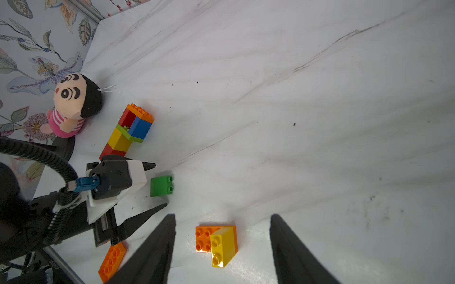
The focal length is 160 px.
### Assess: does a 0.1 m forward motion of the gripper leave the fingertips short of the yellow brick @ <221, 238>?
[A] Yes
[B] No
B

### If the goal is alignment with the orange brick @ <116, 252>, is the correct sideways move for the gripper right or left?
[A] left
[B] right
A

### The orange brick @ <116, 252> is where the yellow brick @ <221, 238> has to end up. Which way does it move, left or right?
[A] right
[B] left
B

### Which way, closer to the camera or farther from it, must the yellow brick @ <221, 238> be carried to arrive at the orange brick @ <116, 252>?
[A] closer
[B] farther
B

